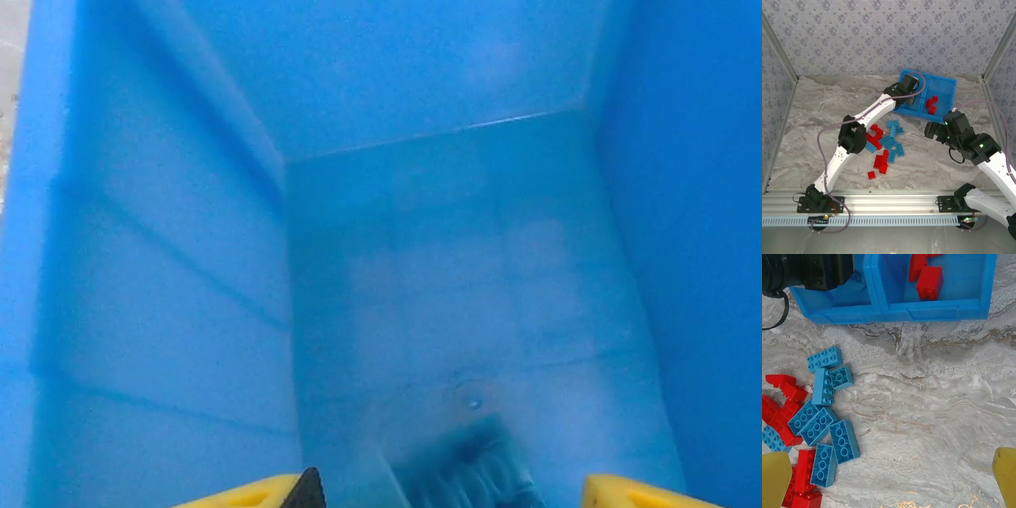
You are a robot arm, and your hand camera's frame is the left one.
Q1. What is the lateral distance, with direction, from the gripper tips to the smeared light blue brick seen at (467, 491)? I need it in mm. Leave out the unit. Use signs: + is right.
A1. +7

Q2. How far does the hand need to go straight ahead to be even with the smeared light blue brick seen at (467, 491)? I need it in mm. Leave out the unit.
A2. 60

